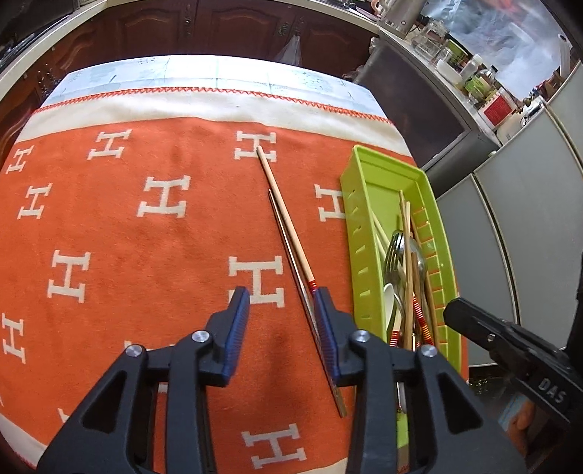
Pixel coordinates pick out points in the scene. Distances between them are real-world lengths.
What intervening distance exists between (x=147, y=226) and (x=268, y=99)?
234 millimetres

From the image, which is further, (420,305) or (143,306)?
(420,305)

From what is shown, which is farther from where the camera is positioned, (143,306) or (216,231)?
(216,231)

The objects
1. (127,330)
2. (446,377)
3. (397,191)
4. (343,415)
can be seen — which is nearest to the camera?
(446,377)

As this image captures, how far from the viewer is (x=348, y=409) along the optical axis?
16.3 cm

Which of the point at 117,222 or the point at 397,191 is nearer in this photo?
the point at 117,222

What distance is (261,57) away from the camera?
716mm

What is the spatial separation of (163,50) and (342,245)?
3.050 feet

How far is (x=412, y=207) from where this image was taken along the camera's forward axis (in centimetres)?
27.7

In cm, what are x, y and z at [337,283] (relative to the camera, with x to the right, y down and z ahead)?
(4.2, 4.3, 20.8)

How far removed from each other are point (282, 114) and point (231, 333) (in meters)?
0.280

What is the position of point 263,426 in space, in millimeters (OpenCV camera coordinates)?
(-20, 153, 138)

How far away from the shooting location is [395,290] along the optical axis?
20.2cm

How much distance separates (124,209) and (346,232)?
219mm

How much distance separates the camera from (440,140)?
560 mm

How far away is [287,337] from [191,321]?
0.077 m

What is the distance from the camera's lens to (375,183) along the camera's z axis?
27.5 centimetres

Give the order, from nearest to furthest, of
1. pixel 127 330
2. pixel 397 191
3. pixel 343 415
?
pixel 127 330 < pixel 343 415 < pixel 397 191

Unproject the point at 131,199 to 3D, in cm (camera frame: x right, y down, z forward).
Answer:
(-14.6, -3.4, 17.3)

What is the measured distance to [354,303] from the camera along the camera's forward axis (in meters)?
0.204

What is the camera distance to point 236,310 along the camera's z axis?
9.8 centimetres

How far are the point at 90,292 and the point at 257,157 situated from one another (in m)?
0.211

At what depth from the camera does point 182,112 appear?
228mm
